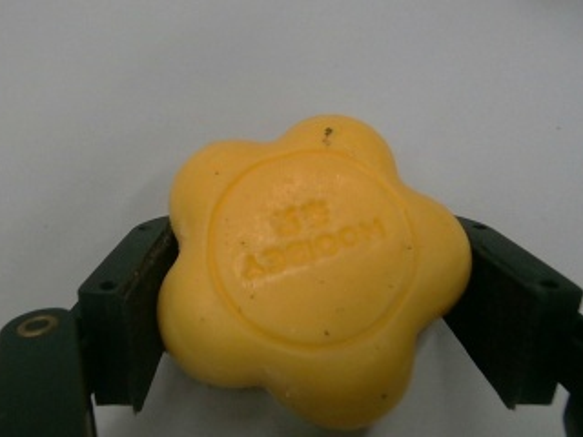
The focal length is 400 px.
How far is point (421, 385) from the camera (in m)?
0.10
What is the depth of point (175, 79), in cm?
13.1
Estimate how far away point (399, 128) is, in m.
0.12
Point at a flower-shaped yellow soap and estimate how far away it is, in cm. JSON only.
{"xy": [321, 268], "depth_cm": 6.6}
